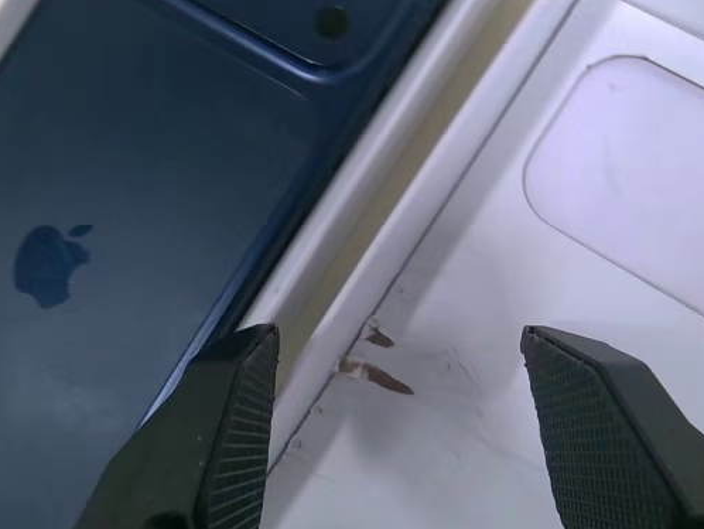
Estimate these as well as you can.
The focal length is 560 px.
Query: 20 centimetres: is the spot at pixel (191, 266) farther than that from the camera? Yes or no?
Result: No.
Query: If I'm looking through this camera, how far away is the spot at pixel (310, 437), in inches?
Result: Approximately 4.8 inches.
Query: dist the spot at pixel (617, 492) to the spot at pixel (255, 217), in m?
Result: Approximately 0.073 metres.
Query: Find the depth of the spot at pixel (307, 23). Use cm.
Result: Approximately 11.1 centimetres.
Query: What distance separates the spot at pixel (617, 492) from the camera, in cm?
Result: Approximately 6.7 centimetres.
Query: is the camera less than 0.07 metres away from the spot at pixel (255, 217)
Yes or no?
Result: No.
